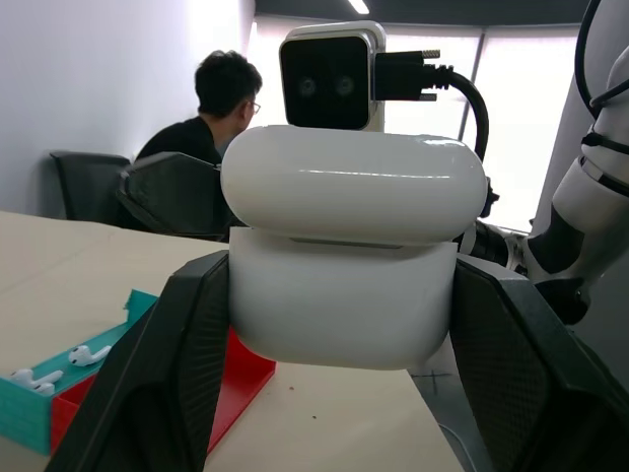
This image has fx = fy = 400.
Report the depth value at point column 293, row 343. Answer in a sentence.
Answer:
It's about 8.7 cm away.
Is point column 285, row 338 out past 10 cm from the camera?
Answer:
No
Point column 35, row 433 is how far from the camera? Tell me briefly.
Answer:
About 21.6 cm from the camera.
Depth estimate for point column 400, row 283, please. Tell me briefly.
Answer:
Approximately 8.4 cm.
